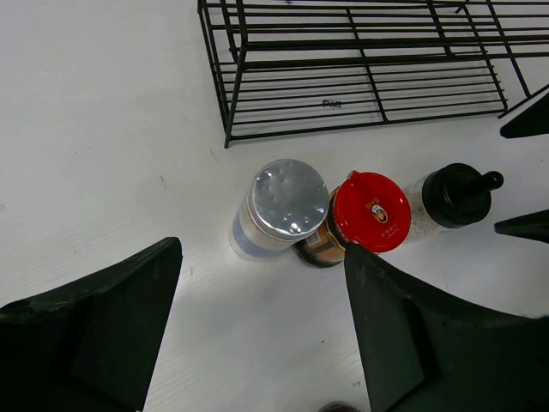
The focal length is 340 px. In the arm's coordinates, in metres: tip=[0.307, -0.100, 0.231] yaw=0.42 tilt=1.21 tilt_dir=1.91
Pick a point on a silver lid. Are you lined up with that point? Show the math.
Silver lid: at (288, 196)
Going straight down, the gripper lands at: (223, 288)
Error right in the picture ~ 0.030 m
Error up in the picture ~ 0.051 m
Picture right, in the arm's axes = (cos(yaw), sin(yaw)) = (cos(0.42), sin(0.42)) = (0.913, 0.408)
Picture up, in the arm's axes = (-sin(yaw), cos(yaw)) = (-0.408, 0.913)
Move = error right * picture right + error up * picture up = 0.030 * (0.913, 0.408) + 0.051 * (-0.408, 0.913) = (0.007, 0.059) m
Target = tip + move = (0.307, -0.100) + (0.007, 0.059) = (0.314, -0.041) m
Distance to move = sqrt(0.007**2 + 0.059**2) = 0.059 m
Lined up (within 0.02 m)? 0.059 >= 0.02, so no
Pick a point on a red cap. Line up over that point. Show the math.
Red cap: at (372, 215)
Going straight down, the gripper lands at: (223, 288)
Error right in the picture ~ 0.102 m
Error up in the picture ~ 0.047 m
Picture right, in the arm's axes = (cos(yaw), sin(yaw)) = (cos(0.42), sin(0.42)) = (0.913, 0.408)
Picture up, in the arm's axes = (-sin(yaw), cos(yaw)) = (-0.408, 0.913)
Move = error right * picture right + error up * picture up = 0.102 * (0.913, 0.408) + 0.047 * (-0.408, 0.913) = (0.074, 0.085) m
Target = tip + move = (0.307, -0.100) + (0.074, 0.085) = (0.381, -0.015) m
Distance to move = sqrt(0.074**2 + 0.085**2) = 0.113 m
Lined up already (within 0.02 m)? 0.113 >= 0.02, so no
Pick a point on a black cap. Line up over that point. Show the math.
Black cap: at (456, 195)
Going straight down, the gripper lands at: (223, 288)
Error right in the picture ~ 0.203 m
Error up in the picture ~ 0.081 m
Picture right, in the arm's axes = (cos(yaw), sin(yaw)) = (cos(0.42), sin(0.42)) = (0.913, 0.408)
Picture up, in the arm's axes = (-sin(yaw), cos(yaw)) = (-0.408, 0.913)
Move = error right * picture right + error up * picture up = 0.203 * (0.913, 0.408) + 0.081 * (-0.408, 0.913) = (0.152, 0.157) m
Target = tip + move = (0.307, -0.100) + (0.152, 0.157) = (0.459, 0.057) m
Distance to move = sqrt(0.152**2 + 0.157**2) = 0.219 m
Lined up already (within 0.02 m)? 0.219 >= 0.02, so no
